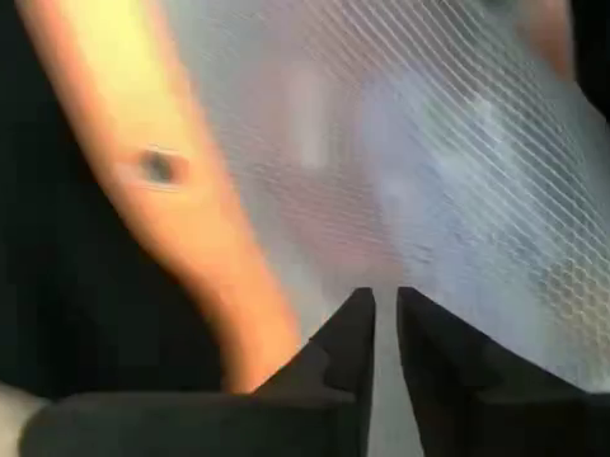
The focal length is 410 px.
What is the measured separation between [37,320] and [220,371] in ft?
0.227

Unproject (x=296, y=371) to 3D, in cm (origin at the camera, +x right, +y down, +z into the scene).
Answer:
(-0.1, 2.2, 6.3)

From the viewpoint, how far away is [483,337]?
72mm

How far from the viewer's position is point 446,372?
6.6cm

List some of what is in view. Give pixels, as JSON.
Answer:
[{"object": "mesh pouch", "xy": [444, 191]}]

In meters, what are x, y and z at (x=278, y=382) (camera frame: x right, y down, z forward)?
(-0.004, 0.023, 0.060)

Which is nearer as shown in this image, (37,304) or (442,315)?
(442,315)

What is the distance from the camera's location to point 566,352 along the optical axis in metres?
0.133

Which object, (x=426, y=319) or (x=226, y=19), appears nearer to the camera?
(x=426, y=319)

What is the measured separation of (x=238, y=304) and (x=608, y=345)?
131mm

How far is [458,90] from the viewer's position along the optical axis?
14.0 cm

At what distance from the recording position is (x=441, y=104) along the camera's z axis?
0.464 ft

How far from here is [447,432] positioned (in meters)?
0.067

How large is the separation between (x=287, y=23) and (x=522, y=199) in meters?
0.104

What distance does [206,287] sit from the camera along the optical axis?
0.504 feet

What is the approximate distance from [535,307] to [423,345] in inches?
3.28

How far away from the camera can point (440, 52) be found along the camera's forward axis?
14.1 centimetres
